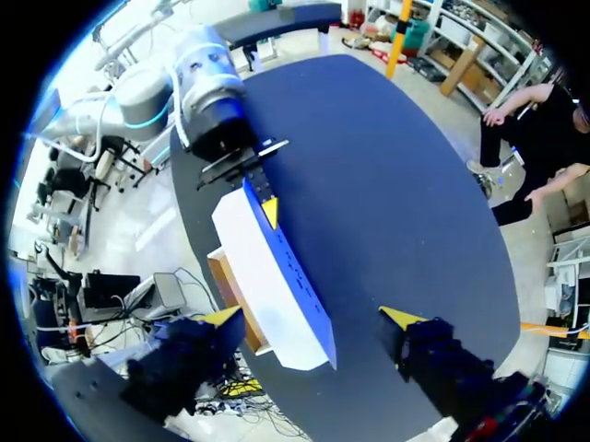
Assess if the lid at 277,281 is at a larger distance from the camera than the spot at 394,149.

No.

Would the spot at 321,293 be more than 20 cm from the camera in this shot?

Yes.

